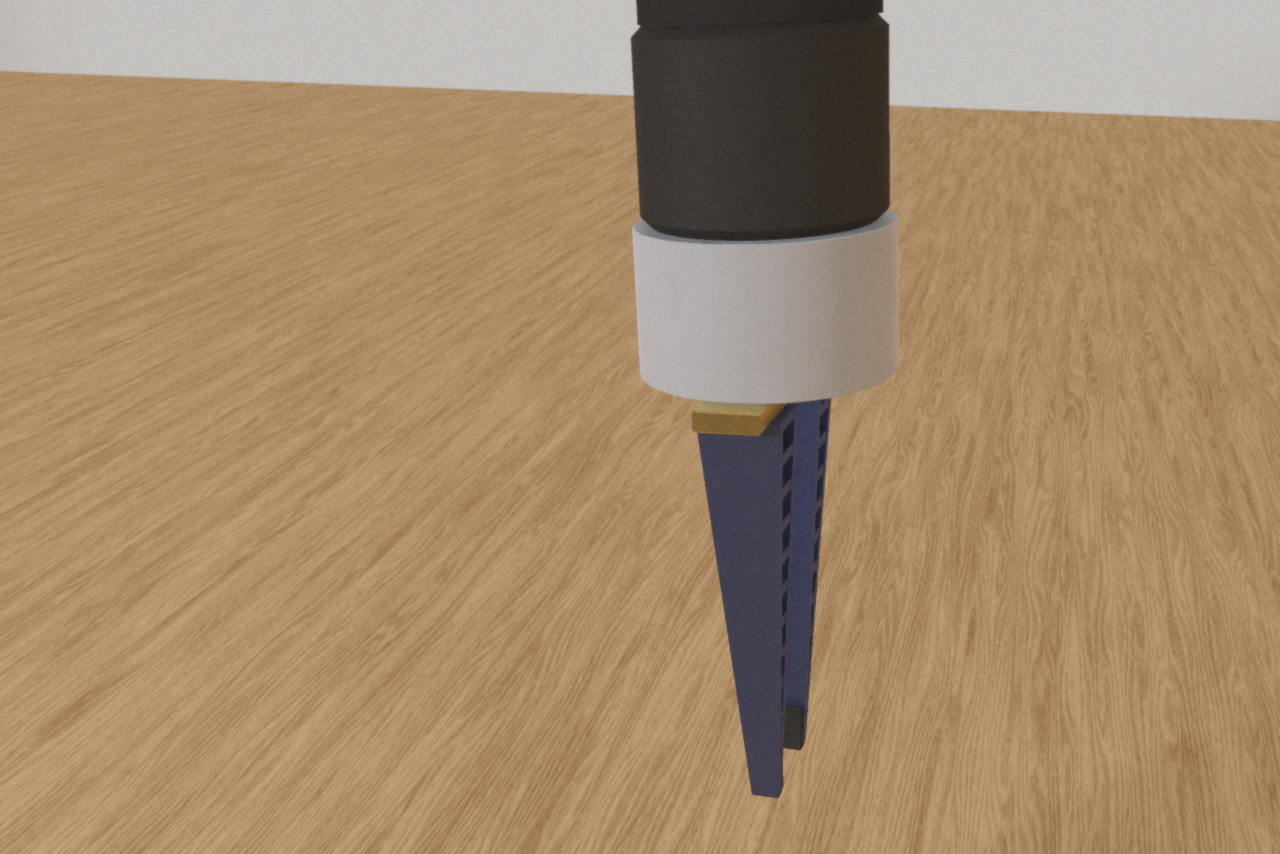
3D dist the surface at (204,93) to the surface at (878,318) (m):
4.248
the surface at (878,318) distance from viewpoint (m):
0.383
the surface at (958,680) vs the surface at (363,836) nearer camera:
surface at (363,836)
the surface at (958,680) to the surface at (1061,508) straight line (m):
0.357
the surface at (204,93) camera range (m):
4.303
